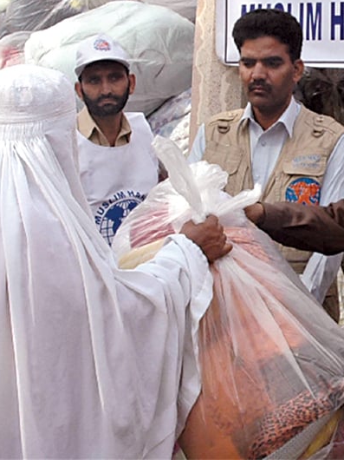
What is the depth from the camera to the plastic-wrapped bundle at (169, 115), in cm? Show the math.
Edge pixels: (150, 127), (191, 92)
Actual size across the view ≈ 27.5 cm
Size in the image = √((191 - 150)² + (127 - 92)²) = 54 px
Focal length ≈ 990 px
Depth = focal length × actual size / size in the image = 990 × 27.5 / 54 = 504.2 cm
